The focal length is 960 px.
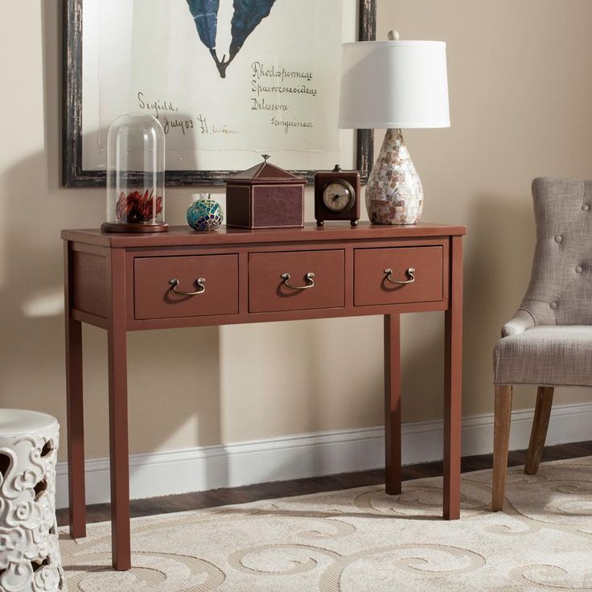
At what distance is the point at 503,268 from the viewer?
3.42m

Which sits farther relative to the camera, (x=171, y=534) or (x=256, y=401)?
(x=256, y=401)

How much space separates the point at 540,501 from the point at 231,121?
1.46 m

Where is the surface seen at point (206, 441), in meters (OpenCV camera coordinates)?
(-0.28, 0.46, 3.00)

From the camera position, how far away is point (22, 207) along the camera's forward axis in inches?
105

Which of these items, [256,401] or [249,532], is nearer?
[249,532]

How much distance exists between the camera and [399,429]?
300 cm

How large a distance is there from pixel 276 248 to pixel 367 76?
1.91 feet

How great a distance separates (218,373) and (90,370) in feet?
1.33

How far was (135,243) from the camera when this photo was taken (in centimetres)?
226

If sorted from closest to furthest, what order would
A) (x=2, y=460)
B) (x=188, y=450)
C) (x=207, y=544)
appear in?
(x=2, y=460) → (x=207, y=544) → (x=188, y=450)

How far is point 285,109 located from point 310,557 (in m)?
1.35

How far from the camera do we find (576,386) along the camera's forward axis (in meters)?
2.70

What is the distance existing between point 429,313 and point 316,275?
3.07 feet

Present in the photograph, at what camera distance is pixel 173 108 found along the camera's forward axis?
9.15ft

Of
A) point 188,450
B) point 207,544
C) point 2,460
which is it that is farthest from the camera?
point 188,450

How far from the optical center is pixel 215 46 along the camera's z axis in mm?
2824

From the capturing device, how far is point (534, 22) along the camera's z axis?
337cm

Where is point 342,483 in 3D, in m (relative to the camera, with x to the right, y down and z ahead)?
(0.15, 0.60, 3.08)

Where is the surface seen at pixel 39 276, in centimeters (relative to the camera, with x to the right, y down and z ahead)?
(-73, -6, 271)

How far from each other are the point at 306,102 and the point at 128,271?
0.99m

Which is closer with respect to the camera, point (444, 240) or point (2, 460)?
point (2, 460)

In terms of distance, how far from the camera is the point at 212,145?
2.86 metres
